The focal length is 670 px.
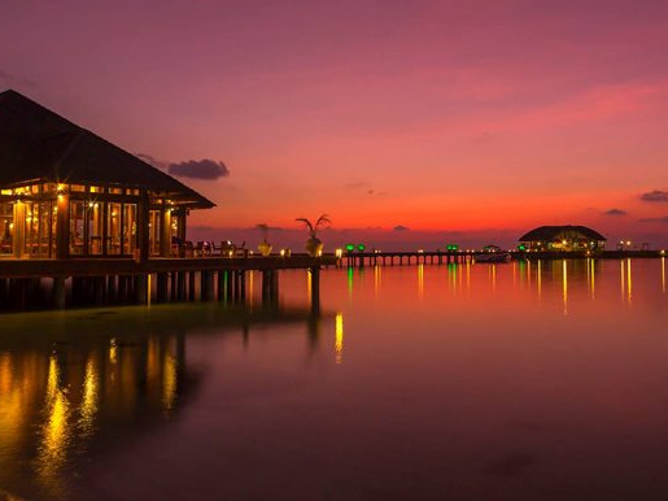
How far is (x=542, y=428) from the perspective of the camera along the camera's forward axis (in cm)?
1122

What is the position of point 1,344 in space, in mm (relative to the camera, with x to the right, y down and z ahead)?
(-8981, 2545, 17940)

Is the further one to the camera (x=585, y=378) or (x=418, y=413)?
(x=585, y=378)

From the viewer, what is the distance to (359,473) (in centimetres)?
868

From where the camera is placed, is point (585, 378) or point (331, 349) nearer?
point (585, 378)

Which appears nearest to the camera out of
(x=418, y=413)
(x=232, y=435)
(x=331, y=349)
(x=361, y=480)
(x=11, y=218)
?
(x=361, y=480)

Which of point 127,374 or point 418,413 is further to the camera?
point 127,374

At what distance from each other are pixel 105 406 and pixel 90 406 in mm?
259

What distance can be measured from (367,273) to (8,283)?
168 feet

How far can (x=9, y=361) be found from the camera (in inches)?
613

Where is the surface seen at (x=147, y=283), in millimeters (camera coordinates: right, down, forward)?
(-11610, 2061, 41319)

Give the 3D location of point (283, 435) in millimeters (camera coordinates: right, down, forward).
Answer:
(-792, 2893, 10427)

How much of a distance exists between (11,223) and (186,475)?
85.5 feet

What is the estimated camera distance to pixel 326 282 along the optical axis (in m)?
59.8

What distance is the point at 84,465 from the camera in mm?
8456

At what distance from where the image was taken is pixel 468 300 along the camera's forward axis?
39.9 m

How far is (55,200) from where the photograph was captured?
87.0ft

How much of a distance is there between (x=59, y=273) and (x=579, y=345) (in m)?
18.2

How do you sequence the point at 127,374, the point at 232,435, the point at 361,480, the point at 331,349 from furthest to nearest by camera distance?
the point at 331,349, the point at 127,374, the point at 232,435, the point at 361,480

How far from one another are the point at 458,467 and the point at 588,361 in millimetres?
10750

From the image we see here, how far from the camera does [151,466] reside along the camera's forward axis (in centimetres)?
862

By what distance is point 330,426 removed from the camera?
36.4 feet

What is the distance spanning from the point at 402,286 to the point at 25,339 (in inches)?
1461
